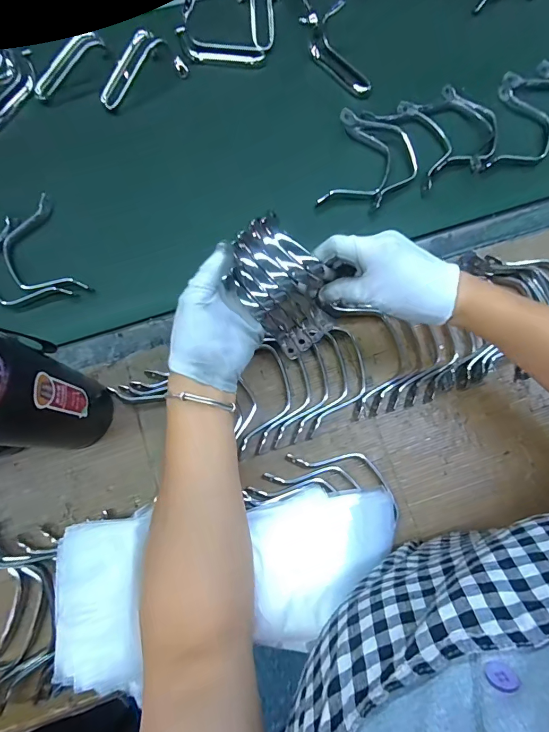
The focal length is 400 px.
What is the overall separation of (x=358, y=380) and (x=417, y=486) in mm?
127

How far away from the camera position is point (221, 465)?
0.327 m

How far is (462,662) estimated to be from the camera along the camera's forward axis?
0.187 meters

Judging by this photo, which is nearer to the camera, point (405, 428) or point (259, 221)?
point (259, 221)

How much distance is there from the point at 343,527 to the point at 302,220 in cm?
37.2

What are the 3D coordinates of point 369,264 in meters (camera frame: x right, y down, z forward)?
(0.079, -0.084, 0.331)

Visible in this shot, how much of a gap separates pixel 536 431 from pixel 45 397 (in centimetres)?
47.4

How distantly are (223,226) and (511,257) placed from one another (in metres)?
0.360

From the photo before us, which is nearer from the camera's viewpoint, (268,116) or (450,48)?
(268,116)

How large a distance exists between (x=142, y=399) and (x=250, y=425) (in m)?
0.122

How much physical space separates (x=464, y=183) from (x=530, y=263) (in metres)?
0.133

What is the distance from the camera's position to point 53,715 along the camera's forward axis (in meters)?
0.360

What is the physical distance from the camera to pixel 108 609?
32.4 cm

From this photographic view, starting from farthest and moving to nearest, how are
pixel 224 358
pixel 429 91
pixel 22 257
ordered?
pixel 429 91 > pixel 22 257 > pixel 224 358

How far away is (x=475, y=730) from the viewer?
6.35 inches

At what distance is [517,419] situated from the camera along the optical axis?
0.433 metres

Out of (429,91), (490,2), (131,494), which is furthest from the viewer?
(429,91)

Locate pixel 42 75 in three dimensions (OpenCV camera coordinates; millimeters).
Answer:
(-326, -408, 560)

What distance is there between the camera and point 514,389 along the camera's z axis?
1.469ft

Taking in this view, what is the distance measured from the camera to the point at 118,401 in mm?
436

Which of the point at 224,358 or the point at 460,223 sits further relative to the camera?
the point at 460,223

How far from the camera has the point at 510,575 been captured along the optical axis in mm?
218

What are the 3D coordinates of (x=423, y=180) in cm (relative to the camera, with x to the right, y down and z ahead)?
(18.9, -23.6, 50.6)
